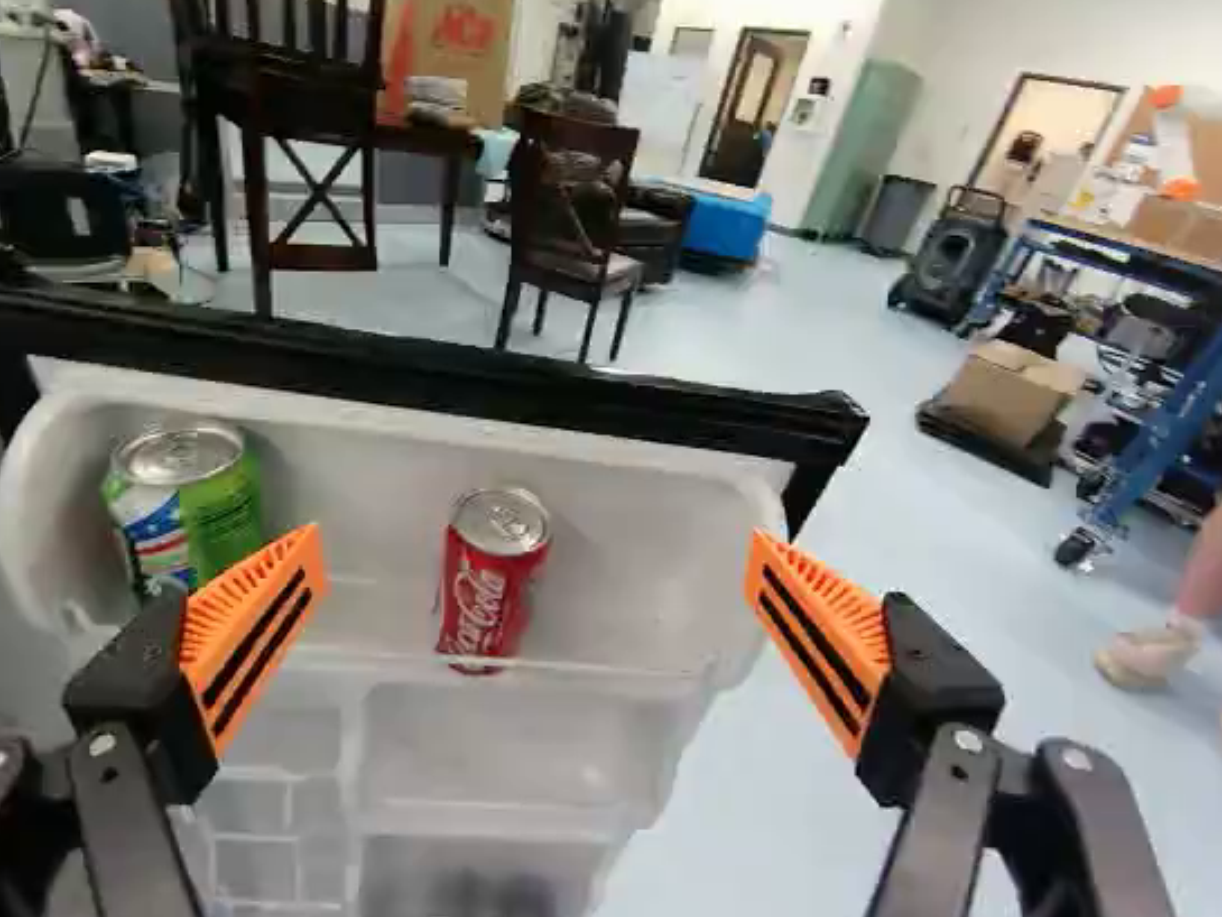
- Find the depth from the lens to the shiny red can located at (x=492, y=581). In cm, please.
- Depth: 27.0 centimetres.
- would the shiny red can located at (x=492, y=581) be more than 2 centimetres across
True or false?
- true
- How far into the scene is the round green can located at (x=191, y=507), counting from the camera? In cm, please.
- It's roughly 24.2 centimetres from the lens.
